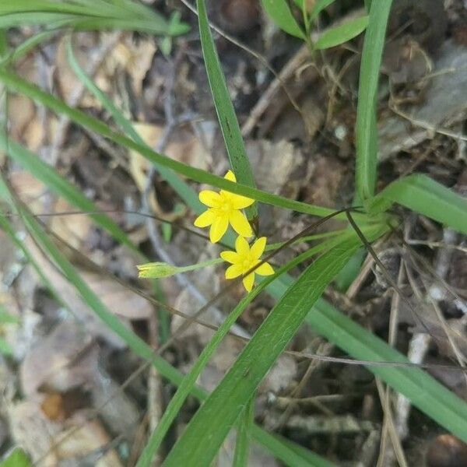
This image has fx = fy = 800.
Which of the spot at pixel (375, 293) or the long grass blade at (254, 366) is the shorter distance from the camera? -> long grass blade at (254, 366)
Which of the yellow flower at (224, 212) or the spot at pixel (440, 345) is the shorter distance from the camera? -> yellow flower at (224, 212)
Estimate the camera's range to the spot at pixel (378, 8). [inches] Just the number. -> 9.4
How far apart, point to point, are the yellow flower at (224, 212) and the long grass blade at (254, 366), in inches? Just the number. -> 1.9
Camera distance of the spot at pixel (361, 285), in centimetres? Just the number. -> 30.6
